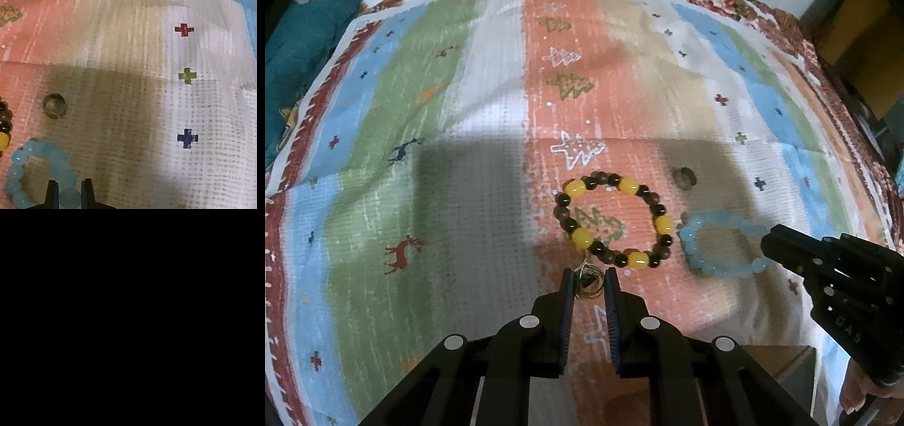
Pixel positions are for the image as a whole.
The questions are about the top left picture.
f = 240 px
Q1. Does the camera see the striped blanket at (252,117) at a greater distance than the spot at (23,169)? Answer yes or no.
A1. Yes

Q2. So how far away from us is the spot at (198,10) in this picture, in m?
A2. 0.261 m

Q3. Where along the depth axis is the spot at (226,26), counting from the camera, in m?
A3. 0.248 m

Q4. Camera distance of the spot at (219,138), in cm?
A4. 18.2 cm

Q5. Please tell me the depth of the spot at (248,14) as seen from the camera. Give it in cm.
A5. 26.5 cm

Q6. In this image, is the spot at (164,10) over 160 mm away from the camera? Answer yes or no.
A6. Yes

